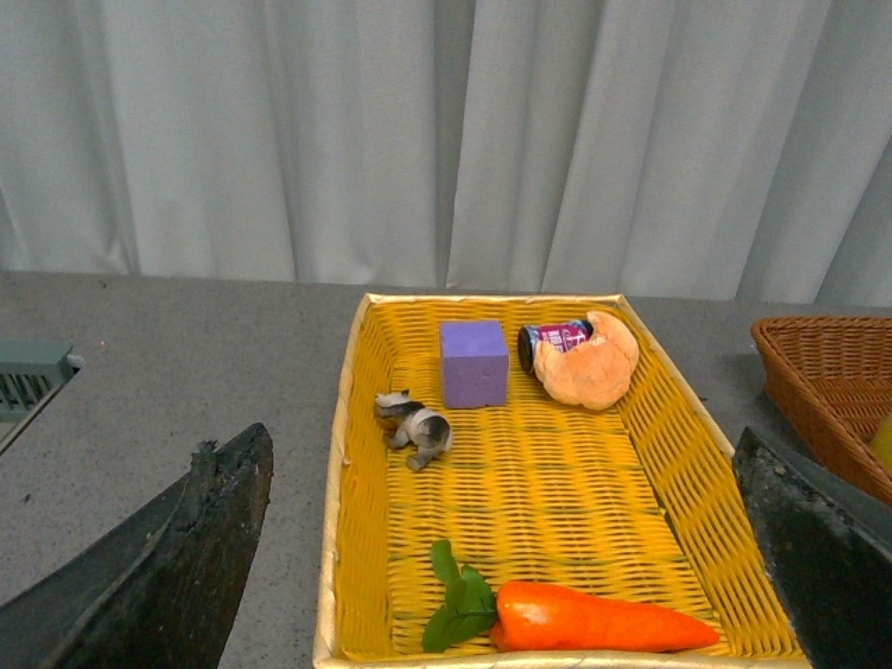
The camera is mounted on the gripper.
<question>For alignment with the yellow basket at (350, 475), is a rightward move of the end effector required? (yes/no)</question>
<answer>no</answer>
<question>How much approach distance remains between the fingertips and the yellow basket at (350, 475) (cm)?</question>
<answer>20.1 cm</answer>
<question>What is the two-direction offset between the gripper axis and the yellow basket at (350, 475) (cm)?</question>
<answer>7.4 cm to the left, 19.8 cm down</answer>
